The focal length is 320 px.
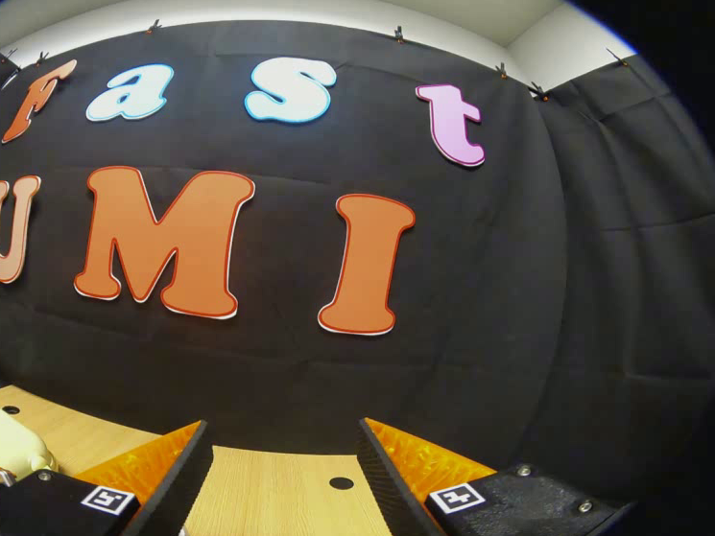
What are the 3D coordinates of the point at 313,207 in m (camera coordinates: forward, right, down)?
(0.526, -0.074, -0.121)

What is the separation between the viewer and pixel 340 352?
1.795 feet

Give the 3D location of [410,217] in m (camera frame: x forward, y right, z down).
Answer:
(0.572, 0.103, -0.109)

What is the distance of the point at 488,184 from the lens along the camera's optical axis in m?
0.62

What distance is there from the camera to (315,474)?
19.79 inches

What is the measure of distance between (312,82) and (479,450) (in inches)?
42.34

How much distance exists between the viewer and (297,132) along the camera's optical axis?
52.0cm

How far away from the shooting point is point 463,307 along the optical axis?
60.9 cm

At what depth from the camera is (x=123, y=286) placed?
1.412 feet

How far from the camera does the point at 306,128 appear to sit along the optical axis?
52.4cm

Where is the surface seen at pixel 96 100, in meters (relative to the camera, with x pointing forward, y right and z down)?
(0.412, -0.555, -0.479)

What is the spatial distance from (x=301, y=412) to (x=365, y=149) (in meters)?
0.60

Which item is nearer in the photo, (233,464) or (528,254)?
(233,464)

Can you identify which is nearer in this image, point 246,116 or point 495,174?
point 246,116

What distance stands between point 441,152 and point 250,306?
0.51 m

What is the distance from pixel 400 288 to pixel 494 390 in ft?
1.31

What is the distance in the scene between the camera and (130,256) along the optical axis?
1.417ft

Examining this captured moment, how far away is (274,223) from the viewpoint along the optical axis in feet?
1.67

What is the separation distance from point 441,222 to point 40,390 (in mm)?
1032

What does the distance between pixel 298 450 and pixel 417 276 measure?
49.2 centimetres

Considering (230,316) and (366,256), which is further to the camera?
(366,256)
